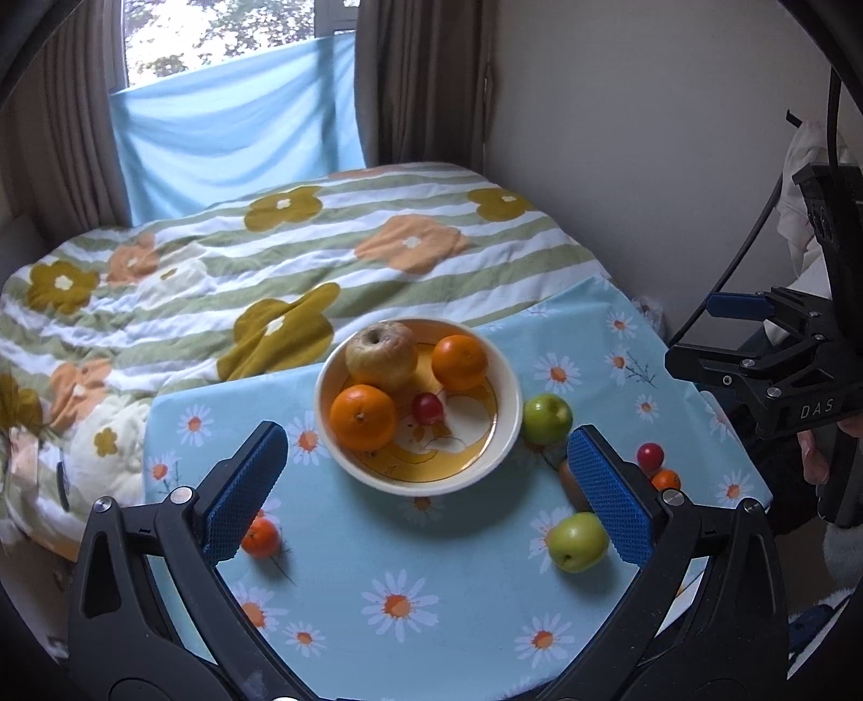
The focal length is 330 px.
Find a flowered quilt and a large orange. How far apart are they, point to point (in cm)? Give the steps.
Flowered quilt: pixel (256, 286), depth ≈ 72.4 cm
Large orange: pixel (364, 417), depth ≈ 26.4 cm
Gap across the image ≈ 40.7 cm
Depth gap = 72.4 − 26.4 = 46.0 cm
Straight-line distance = √(gap across the image² + depth gap²) = √(40.7² + 46.0²) = 61.4 cm
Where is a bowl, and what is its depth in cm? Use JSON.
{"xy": [426, 461], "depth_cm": 29.0}
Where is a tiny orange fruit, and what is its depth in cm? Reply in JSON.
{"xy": [262, 541], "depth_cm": 20.8}
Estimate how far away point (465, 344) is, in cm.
32.8
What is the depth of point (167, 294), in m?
0.683
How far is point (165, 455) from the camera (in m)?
0.261
